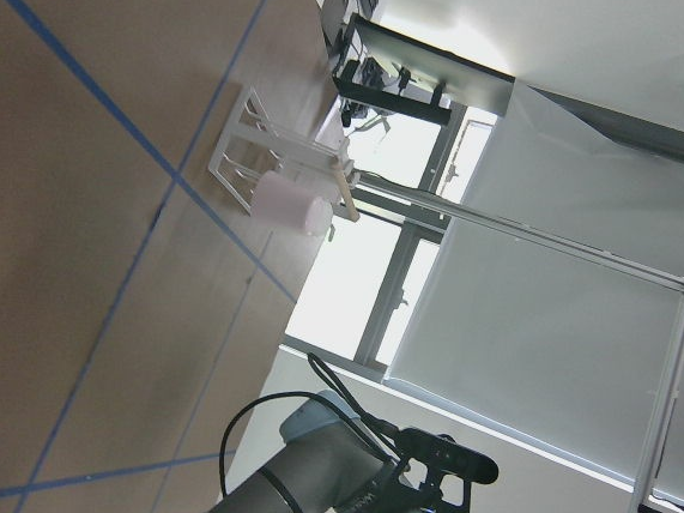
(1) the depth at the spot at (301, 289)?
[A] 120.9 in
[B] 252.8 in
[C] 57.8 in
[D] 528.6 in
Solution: C
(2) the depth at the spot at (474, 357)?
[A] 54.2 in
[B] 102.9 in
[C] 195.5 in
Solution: B
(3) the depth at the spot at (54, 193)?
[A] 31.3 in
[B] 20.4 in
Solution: B
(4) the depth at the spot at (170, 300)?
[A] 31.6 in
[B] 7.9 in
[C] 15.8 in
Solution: A
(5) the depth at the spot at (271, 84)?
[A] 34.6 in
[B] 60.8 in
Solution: A
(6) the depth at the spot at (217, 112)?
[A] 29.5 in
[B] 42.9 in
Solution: A
